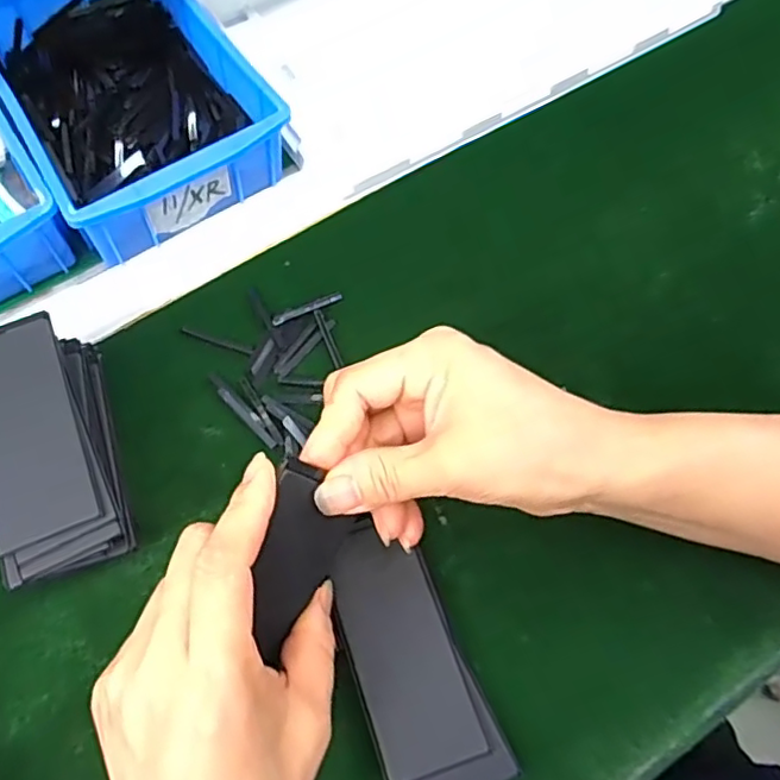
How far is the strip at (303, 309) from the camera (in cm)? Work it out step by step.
Opposite edges: (271, 323), (342, 295)
Actual size ≈ 4.2 cm
Apparent size = sqrt((342 - 271)^2 + (323 - 295)^2) = 76 px
Focal length ≈ 660 px
Depth = focal length * actual size / apparent size = 660 * 4.2 / 76 = 36.5 cm
